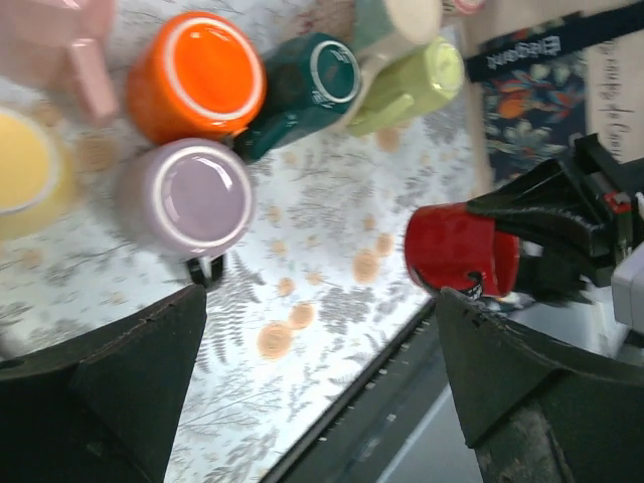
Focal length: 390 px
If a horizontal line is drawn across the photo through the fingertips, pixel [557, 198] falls above it.
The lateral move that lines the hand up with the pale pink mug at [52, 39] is 15.1 centimeters left.
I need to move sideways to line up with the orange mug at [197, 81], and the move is 8.6 centimeters left.
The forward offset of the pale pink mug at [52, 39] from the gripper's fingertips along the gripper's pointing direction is 14.6 centimeters.
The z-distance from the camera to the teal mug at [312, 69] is 29.1 centimeters.
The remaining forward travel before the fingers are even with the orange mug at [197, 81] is 17.8 centimeters.
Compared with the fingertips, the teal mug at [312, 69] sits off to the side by 0.8 centimeters left.
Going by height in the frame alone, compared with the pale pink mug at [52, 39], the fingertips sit lower.
